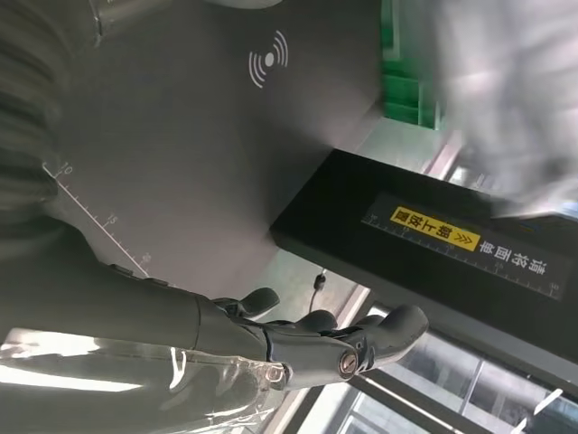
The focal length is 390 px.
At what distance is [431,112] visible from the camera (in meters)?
0.518

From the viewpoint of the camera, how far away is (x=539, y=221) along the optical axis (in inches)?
13.15

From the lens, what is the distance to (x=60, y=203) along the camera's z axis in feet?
0.765

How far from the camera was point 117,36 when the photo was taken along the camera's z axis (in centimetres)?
22.8

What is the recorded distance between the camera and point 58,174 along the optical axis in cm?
22.7

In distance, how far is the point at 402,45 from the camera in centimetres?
47.2

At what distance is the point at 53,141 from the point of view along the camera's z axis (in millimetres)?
220
